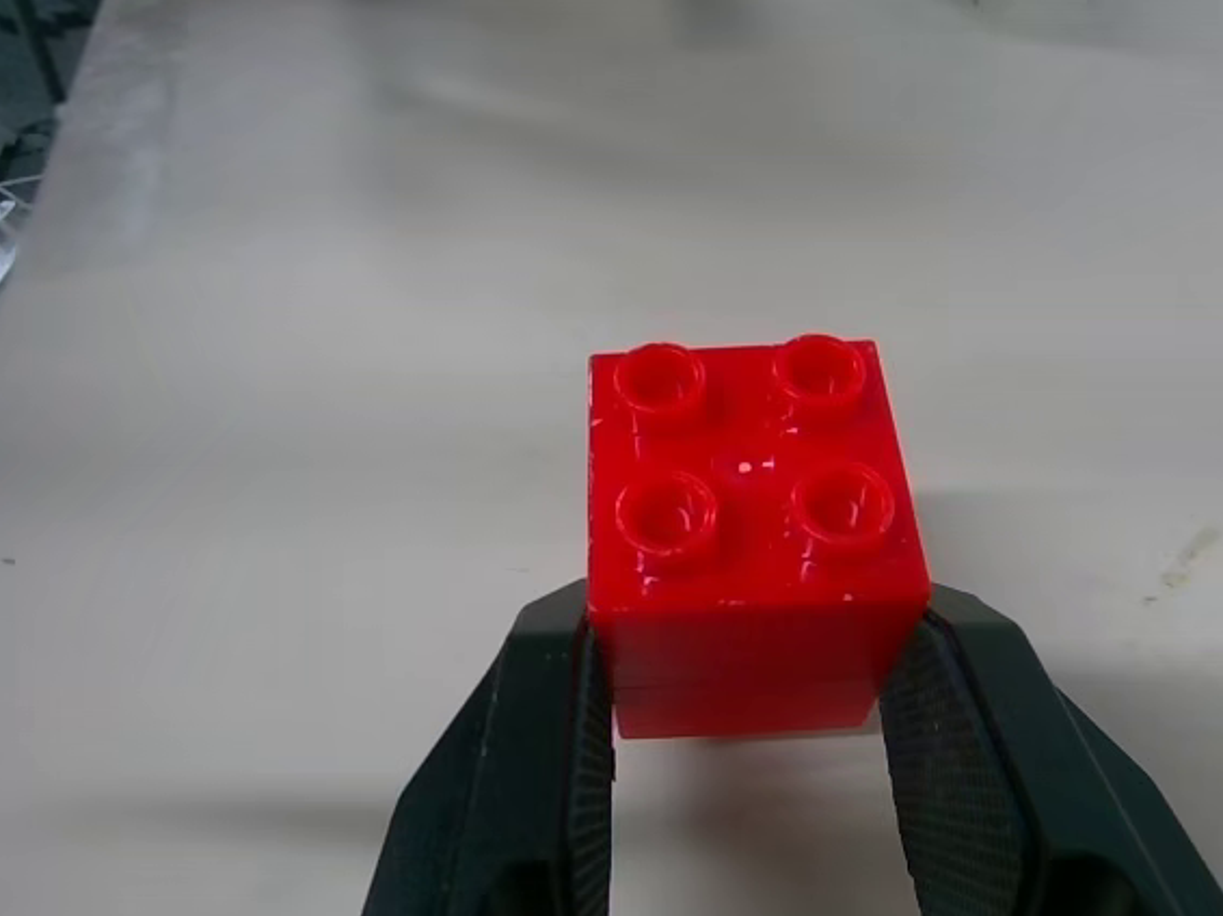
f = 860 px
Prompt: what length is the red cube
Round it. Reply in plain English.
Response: 4 cm end to end.

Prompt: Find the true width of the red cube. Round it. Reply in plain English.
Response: Looks like 3 cm.

